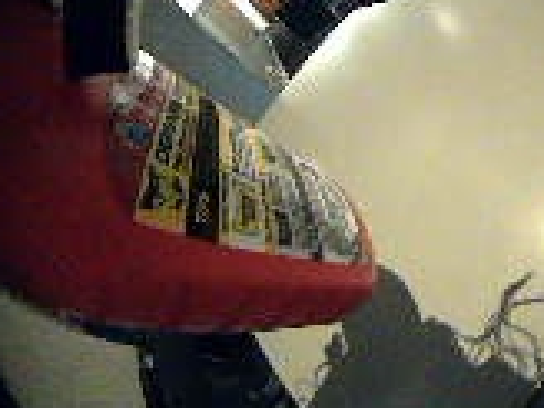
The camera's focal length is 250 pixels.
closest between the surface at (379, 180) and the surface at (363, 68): surface at (379, 180)
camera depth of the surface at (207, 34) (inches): 57.5
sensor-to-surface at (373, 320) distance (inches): 9.9
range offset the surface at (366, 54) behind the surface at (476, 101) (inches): 11.0
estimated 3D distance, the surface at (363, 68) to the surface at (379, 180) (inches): 12.9
